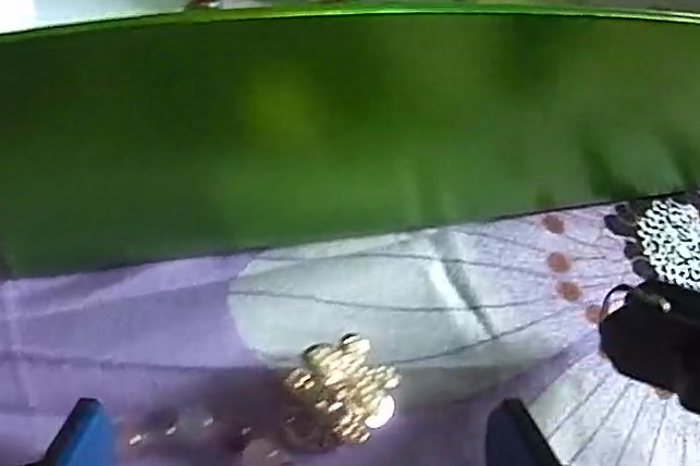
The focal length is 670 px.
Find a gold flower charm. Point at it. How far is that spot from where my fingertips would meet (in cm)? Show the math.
Where the fingertips would meet: pixel (295, 408), depth: about 13.1 cm
Gold flower charm: pixel (342, 396), depth: about 13.2 cm
Forward = object depth - fingertip depth = 13.2 - 13.1 = 0.1 cm
Right of the fingertips: about 0.9 cm
Down from the fingertips: about -0.2 cm
Distance = sqrt(forward^2 + right^2 + down^2) = sqrt(0.1^2 + 0.9^2 + (-0.2)^2) = 0.9 cm
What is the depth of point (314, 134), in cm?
12.2
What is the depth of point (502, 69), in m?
0.116
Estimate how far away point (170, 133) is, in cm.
11.4
